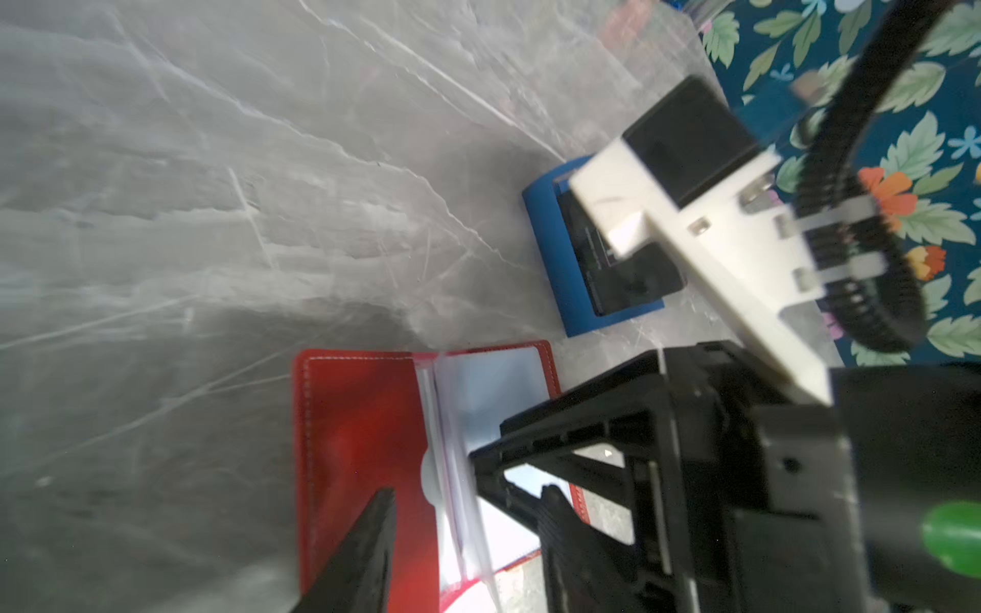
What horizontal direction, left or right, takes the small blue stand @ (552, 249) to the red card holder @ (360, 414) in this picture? left
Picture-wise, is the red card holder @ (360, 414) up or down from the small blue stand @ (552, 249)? down
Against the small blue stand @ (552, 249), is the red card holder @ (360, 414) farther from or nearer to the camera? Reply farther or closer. closer
